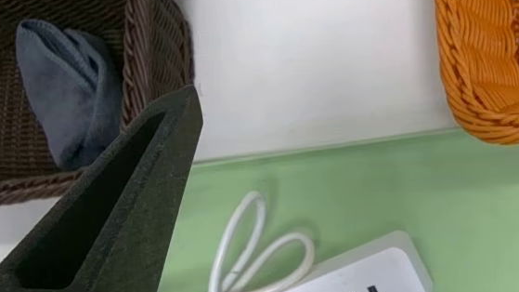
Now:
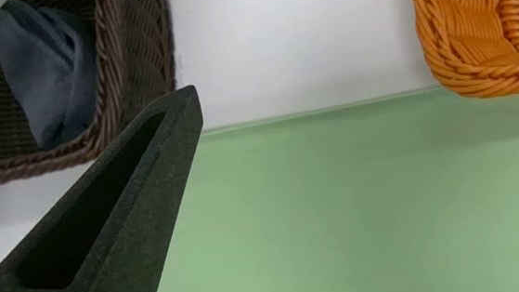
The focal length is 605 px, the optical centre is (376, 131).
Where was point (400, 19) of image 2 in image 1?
[420, 59]
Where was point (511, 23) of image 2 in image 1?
out of view
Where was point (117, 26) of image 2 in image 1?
[145, 54]
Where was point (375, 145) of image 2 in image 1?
[390, 182]
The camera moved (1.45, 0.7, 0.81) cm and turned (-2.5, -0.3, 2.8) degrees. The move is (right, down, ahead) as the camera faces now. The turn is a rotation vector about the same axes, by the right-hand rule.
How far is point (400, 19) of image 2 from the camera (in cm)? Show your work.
Match in image 1: (420, 59)
Lens distortion: small
Corrected for the turn = (420, 59) rotated by (2.5, 0.3, -2.8) degrees = (419, 30)
Disparity in x = 419 - 400 = 19 px
Pixels from centre = 419 - 376 = 43 px
Depth = (focal length · move right - pixels from centre · move ahead) / disparity = (605 · 1.45 - 43 · 0.81) / 19 = (877.25 - 34.83) / 19 = 842.42 / 19 = 44.3 cm
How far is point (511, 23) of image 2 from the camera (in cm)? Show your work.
Match in image 1: out of view, so can't triangulate
Depth by eye ≈ 39.6 cm
